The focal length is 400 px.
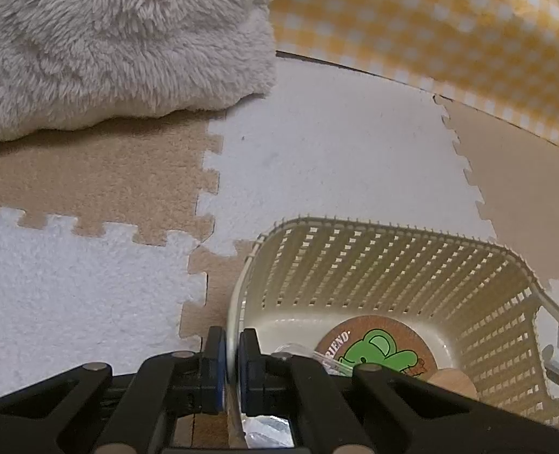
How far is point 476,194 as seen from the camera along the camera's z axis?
412 millimetres

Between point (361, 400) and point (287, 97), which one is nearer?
point (361, 400)

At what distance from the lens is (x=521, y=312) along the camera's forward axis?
22.8 cm

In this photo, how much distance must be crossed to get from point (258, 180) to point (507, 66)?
1.314ft

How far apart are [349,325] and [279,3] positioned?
360 millimetres

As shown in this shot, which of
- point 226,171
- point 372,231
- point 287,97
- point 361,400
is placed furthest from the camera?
point 287,97

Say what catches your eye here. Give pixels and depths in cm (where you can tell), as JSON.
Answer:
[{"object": "clear packet", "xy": [268, 427]}, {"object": "green bear", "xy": [376, 349], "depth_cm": 26.2}, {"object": "yellow checked cushion", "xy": [425, 11], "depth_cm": 40.5}, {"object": "plain wooden disc", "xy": [454, 387]}]

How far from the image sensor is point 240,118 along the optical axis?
385 mm

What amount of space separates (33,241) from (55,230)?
19 mm

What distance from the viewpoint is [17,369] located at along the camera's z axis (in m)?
0.200

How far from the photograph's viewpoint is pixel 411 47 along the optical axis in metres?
0.458

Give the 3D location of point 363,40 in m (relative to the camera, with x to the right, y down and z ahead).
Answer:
(0.109, -0.231, 0.458)

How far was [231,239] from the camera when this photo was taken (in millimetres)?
299

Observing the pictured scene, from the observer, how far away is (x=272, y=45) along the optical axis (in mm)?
379

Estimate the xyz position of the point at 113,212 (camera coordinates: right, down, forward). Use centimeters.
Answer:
(-12.4, -1.1, 28.7)

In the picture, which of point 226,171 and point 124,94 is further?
point 226,171

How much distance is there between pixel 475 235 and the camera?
0.372 metres

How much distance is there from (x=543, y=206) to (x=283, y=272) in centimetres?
40.8
